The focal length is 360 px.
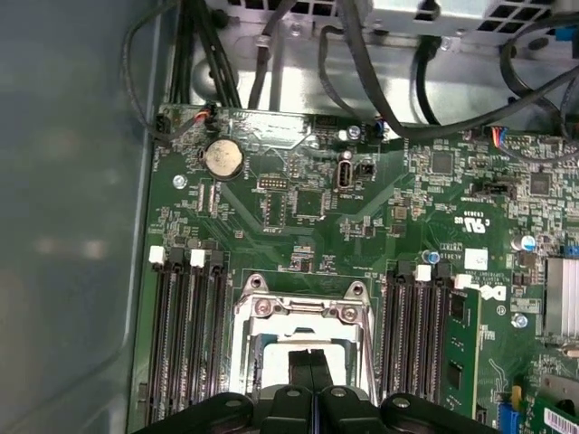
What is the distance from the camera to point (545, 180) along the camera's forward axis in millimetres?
205

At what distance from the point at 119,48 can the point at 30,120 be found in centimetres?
6.9

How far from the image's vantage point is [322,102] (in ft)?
0.709

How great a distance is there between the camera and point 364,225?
0.656 feet

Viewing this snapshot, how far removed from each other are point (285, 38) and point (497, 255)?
17.9 centimetres

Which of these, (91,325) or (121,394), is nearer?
(91,325)

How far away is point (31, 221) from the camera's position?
0.108m

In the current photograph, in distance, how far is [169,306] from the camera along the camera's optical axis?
190 millimetres

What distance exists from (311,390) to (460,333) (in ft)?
0.325

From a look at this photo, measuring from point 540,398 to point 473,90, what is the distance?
17.4 cm

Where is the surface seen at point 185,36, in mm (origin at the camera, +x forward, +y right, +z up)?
(218, -63, 113)

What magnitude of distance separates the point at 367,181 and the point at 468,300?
0.080 meters

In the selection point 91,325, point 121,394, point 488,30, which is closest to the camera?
point 91,325

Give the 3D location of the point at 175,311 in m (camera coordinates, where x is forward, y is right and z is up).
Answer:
(0.190, -0.059, -0.048)

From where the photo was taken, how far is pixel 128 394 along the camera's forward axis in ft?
0.627

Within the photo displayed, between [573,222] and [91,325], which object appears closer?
[91,325]

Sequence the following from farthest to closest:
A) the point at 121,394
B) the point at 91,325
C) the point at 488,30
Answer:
the point at 488,30
the point at 121,394
the point at 91,325

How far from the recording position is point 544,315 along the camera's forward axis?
0.657 ft

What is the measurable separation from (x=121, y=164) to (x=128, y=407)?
0.129 meters

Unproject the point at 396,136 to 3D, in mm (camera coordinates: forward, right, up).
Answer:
(203, 62, 48)

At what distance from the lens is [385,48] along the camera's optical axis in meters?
0.220

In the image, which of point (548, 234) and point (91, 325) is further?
point (548, 234)

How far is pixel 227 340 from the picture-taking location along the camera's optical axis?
0.192 meters
